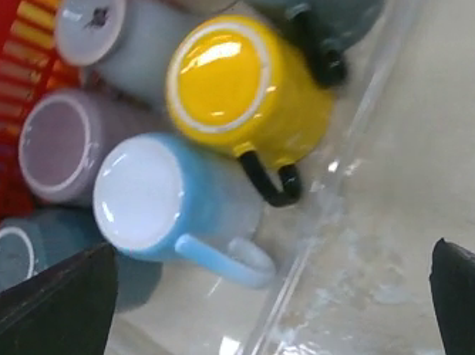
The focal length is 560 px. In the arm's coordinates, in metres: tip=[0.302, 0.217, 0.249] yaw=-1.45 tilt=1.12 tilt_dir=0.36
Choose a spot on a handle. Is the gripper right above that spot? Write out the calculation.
Handle: pixel (245, 264)
Spot straight below the gripper: (442, 276)
Offset right in the image ~ -0.122 m
Offset up in the image ~ 0.009 m
Image right, in the arm's axes = (cos(yaw), sin(yaw)) = (cos(-1.45), sin(-1.45)) = (0.121, -0.993)
Image up, in the arm's axes = (-sin(yaw), cos(yaw)) = (0.993, 0.121)
Move = offset right * image right + offset up * image up = -0.122 * (0.121, -0.993) + 0.009 * (0.993, 0.121) = (-0.006, 0.122) m
Target = tip + move = (0.302, 0.217) + (-0.006, 0.122) = (0.296, 0.339) m
Distance to move = sqrt((-0.006)**2 + 0.122**2) = 0.122 m
Lined up (within 0.02 m)? 0.122 >= 0.02, so no
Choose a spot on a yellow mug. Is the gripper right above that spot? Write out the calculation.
Yellow mug: pixel (242, 94)
Spot straight below the gripper: (442, 276)
Offset right in the image ~ -0.092 m
Offset up in the image ~ 0.106 m
Image right, in the arm's axes = (cos(yaw), sin(yaw)) = (cos(-1.45), sin(-1.45)) = (0.121, -0.993)
Image up, in the arm's axes = (-sin(yaw), cos(yaw)) = (0.993, 0.121)
Move = offset right * image right + offset up * image up = -0.092 * (0.121, -0.993) + 0.106 * (0.993, 0.121) = (0.094, 0.104) m
Target = tip + move = (0.302, 0.217) + (0.094, 0.104) = (0.396, 0.321) m
Distance to move = sqrt(0.094**2 + 0.104**2) = 0.140 m
Lined up (within 0.02 m)? 0.140 >= 0.02, so no
